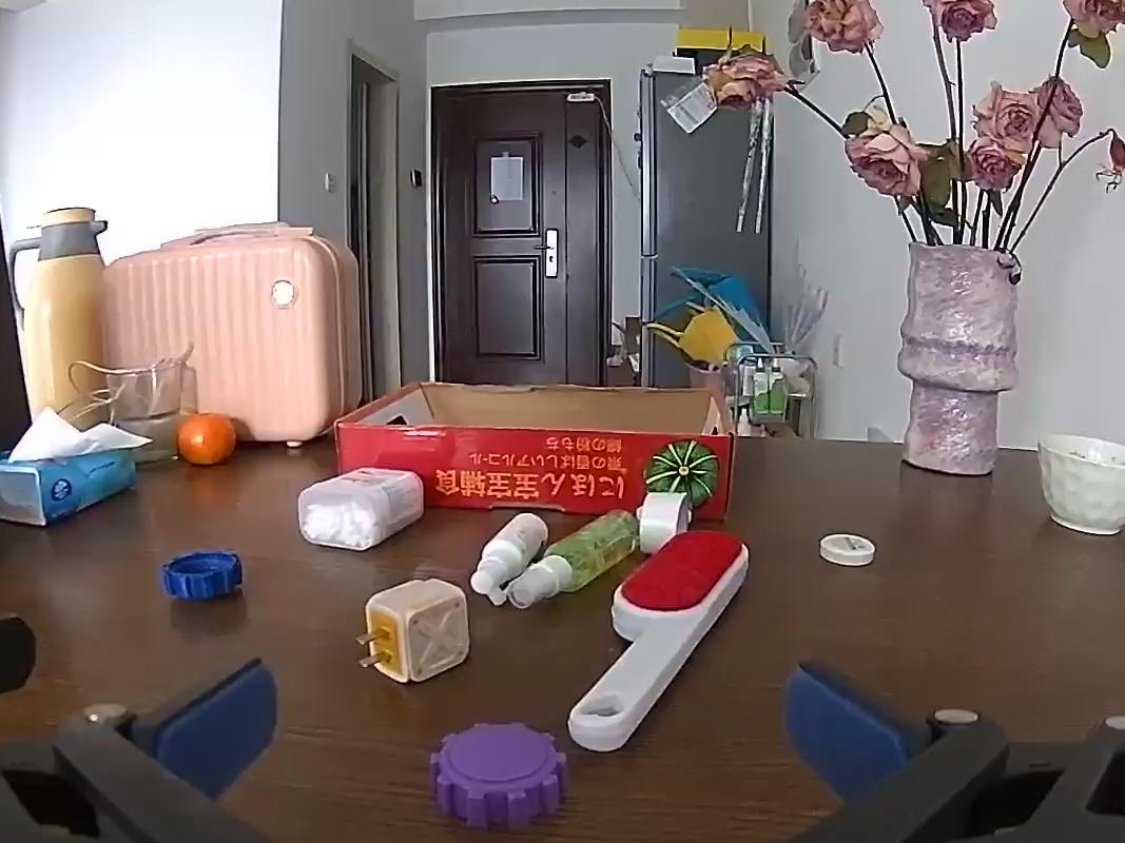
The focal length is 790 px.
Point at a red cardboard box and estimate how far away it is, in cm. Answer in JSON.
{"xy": [581, 449], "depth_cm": 61.1}
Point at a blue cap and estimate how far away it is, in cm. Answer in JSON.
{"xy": [200, 573], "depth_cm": 47.2}
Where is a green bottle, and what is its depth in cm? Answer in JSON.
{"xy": [604, 540], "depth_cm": 50.4}
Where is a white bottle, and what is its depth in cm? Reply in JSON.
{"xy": [522, 535], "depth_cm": 51.5}
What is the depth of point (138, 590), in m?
0.476
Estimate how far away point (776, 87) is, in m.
0.634
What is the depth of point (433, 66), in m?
4.626
